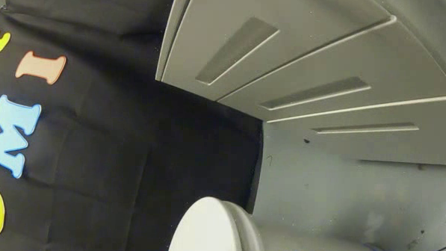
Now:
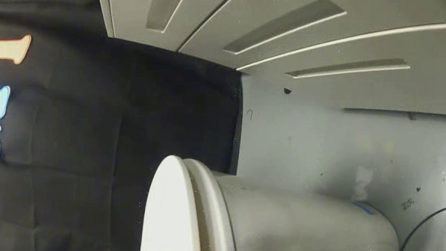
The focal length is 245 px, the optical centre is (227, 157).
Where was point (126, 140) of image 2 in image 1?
[150, 173]
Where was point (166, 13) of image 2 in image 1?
[216, 69]
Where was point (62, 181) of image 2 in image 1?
[82, 205]
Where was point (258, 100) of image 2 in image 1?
[278, 147]
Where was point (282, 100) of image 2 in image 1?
[301, 149]
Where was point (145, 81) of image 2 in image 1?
[173, 118]
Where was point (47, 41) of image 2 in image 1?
[81, 66]
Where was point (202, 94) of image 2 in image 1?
[225, 136]
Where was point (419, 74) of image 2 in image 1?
[425, 133]
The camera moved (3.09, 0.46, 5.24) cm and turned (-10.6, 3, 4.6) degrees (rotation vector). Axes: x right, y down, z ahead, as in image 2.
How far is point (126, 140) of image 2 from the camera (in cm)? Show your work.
In image 1: (150, 173)
Lens distortion: too large to triangulate
Estimated depth: about 98.8 cm
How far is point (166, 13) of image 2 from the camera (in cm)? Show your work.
In image 1: (216, 69)
Lens distortion: too large to triangulate
Estimated depth: about 23.8 cm
